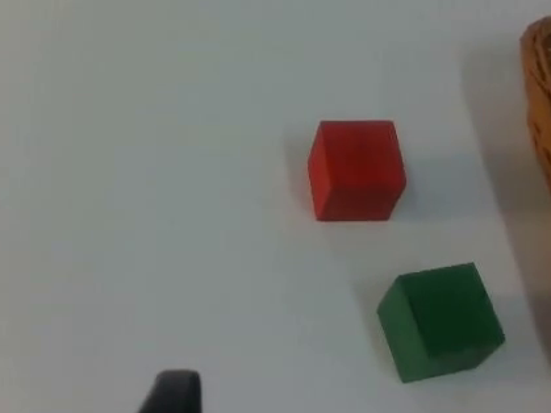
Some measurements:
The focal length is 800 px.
From the camera, how far is the red cube located at (358, 170)? Reply in plain English.

Depth: 50.7 cm.

So how far away from us is the surface at (255, 382) in this picture? Reply in plain English.

47.8 cm.

Length of the straight line joining the green cube located at (442, 321) and the red cube located at (358, 170)? Reply in plain English.

Close to 10.6 cm.

How far is it from the surface at (255, 382) over to the surface at (249, 361)? Reply in plain English.

I get 1.3 cm.

Measure how far the surface at (41, 357) and the surface at (389, 159) are from each other. Reply in plain English.

Around 24.4 cm.

What is the distance between the camera and the surface at (218, 304)? Reply in plain English.

That's 49.9 cm.

Work out how far the surface at (299, 147) is from the surface at (395, 242). Reply in plain English.

The distance is about 9.5 cm.

